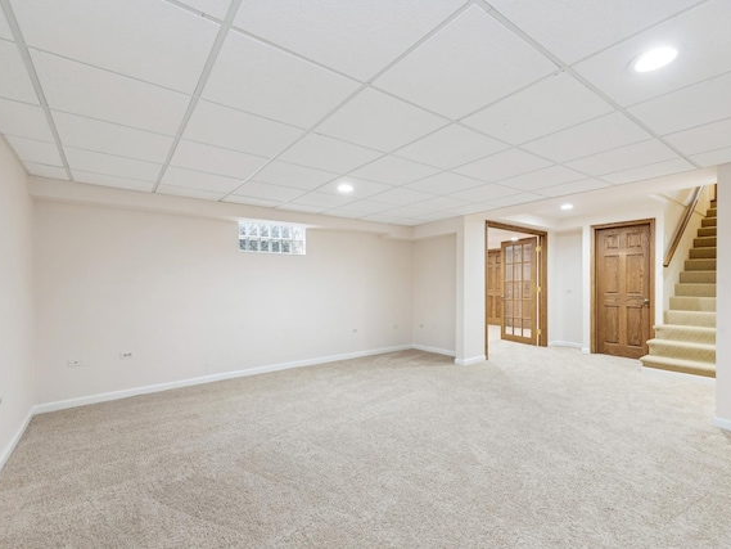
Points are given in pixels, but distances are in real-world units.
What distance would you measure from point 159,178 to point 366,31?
300 cm

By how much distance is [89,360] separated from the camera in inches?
163

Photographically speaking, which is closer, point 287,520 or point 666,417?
point 287,520

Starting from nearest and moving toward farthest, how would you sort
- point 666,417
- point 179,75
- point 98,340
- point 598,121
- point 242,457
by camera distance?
point 179,75 < point 598,121 < point 242,457 < point 666,417 < point 98,340

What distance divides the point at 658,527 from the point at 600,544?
41 centimetres

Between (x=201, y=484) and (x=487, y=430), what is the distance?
233 centimetres

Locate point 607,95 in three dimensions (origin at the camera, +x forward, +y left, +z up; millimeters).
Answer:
(1985, -1354, 999)

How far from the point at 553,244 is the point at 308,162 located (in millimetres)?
5915

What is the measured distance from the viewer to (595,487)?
230 centimetres

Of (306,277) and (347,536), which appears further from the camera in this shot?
(306,277)

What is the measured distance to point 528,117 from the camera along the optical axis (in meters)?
2.26

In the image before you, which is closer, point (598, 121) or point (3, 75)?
point (3, 75)

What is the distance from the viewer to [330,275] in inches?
239

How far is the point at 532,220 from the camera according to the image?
6521 mm

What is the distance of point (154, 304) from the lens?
4.56m

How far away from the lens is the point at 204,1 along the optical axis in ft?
4.49

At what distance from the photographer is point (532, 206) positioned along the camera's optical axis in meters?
4.78

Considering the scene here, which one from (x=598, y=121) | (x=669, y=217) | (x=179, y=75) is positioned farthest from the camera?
(x=669, y=217)

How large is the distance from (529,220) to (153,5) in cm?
635

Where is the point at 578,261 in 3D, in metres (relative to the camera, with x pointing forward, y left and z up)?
(6.88, -4.13, 0.25)

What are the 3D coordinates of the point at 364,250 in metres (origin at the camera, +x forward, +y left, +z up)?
(6.47, 0.01, 0.43)

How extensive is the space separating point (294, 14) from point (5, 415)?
142 inches

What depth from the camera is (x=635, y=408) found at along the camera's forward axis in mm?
3684
